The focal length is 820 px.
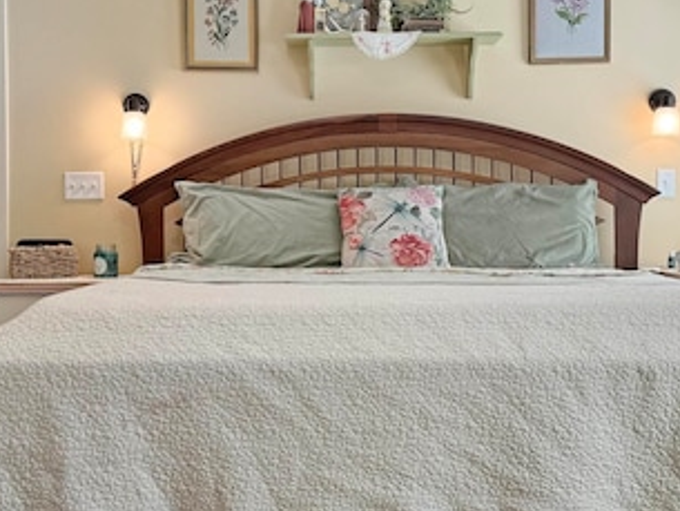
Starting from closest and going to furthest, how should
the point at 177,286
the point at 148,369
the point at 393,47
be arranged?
the point at 148,369
the point at 177,286
the point at 393,47

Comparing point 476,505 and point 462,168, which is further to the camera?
point 462,168

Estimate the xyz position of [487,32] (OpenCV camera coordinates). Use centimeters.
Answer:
(66, -100, 366)

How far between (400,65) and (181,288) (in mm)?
1905

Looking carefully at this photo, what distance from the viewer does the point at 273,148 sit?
3.64m

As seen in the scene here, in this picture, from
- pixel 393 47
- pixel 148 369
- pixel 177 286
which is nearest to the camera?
pixel 148 369

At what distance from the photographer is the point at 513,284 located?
2.43 meters

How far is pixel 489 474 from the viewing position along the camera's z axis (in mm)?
1663

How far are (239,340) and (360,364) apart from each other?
0.26 metres

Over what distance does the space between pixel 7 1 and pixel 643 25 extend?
2.90 meters

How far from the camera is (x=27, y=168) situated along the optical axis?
3709 millimetres

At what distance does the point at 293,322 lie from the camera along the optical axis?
1.76 meters

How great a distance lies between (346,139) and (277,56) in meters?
0.51

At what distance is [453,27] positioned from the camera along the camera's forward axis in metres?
3.71

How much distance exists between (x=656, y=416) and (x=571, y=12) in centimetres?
253

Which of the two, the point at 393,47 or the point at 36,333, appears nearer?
the point at 36,333

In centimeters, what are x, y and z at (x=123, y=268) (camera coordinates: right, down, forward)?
(-98, 6, 371)

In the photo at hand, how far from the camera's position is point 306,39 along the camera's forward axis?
355cm

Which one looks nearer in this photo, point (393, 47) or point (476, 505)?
point (476, 505)

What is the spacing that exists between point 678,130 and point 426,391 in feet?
8.52

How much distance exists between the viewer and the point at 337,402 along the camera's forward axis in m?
1.66

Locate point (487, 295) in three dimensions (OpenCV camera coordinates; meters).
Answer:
(0.36, 0.10, 2.03)

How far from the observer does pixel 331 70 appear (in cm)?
373
